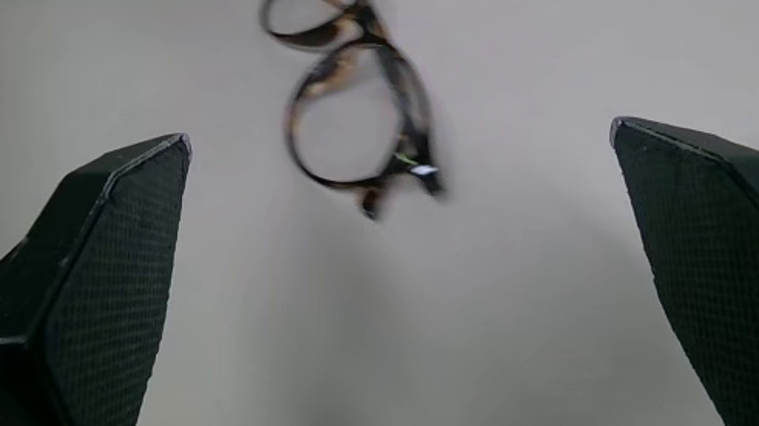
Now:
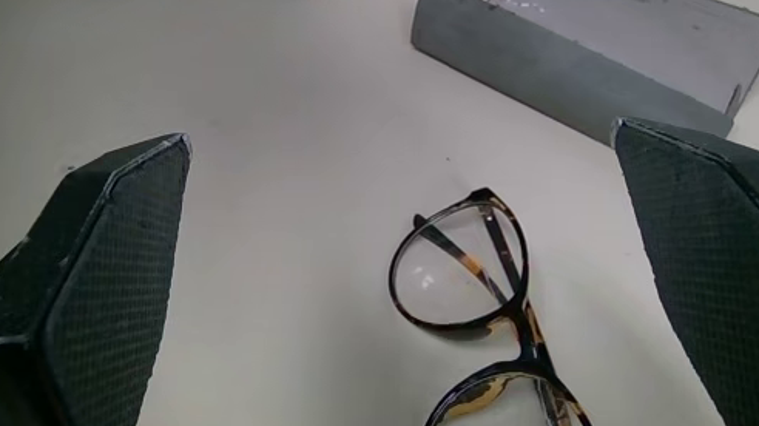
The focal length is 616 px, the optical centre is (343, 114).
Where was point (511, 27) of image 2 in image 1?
out of view
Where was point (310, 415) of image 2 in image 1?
[201, 108]
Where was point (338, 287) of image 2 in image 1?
[219, 27]
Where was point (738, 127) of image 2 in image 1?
out of view
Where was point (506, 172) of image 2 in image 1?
out of view
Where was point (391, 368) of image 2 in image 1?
[265, 72]
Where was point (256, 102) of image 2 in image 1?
out of view
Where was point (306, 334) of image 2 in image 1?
[194, 59]
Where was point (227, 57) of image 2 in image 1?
out of view
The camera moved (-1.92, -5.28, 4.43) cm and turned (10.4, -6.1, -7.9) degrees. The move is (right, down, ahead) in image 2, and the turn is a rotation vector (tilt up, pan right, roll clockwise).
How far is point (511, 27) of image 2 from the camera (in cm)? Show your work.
Match in image 1: out of view, so can't triangulate
Depth: about 29.1 cm
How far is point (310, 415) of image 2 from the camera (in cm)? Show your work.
Match in image 1: (201, 108)
Lens distortion: small
Without the rotation = (201, 108) rotated by (-10.4, 6.1, 7.9) degrees = (262, 205)
Shift in y = 205 - 415 = -210 px
Pixels from centre = 205 - 114 = 91 px
Depth = (focal length * move down - pixels from centre * move ahead) / shift = (616 * (-5.28) - 91 * 4.43) / (-210) = (-3252.48 - 403.13) / (-210) = -3655.61 / (-210) = 17.4 cm
